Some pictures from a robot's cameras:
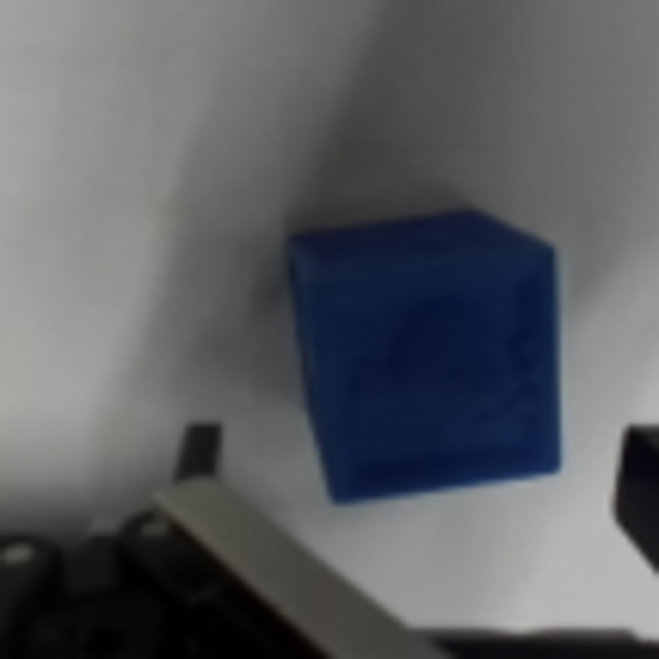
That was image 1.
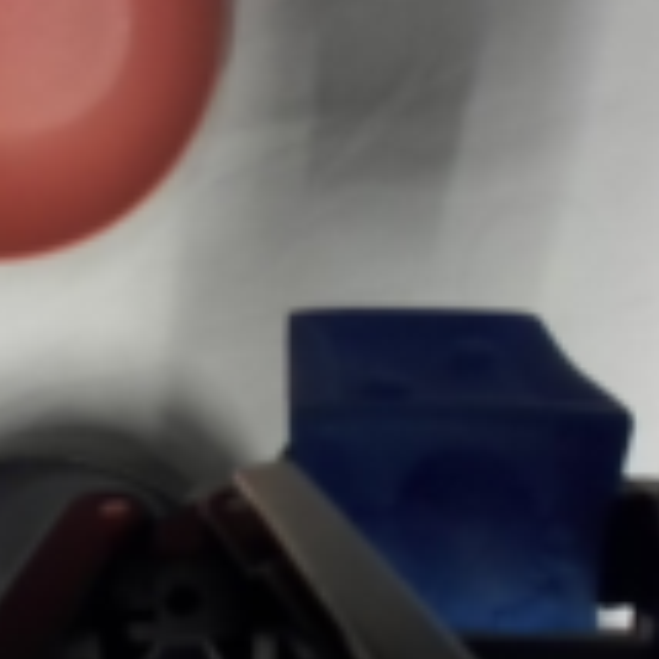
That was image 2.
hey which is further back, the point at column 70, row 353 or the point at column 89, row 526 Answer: point at column 70, row 353
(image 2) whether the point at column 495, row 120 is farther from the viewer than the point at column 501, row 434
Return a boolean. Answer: true
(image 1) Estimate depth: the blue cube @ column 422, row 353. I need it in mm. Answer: 158
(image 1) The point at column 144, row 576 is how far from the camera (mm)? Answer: 102
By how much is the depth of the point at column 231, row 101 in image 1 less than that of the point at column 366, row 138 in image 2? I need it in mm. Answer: 124
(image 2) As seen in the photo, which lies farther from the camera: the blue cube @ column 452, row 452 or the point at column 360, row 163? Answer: point at column 360, row 163
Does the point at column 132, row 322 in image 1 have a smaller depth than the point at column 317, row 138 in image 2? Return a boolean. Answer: true
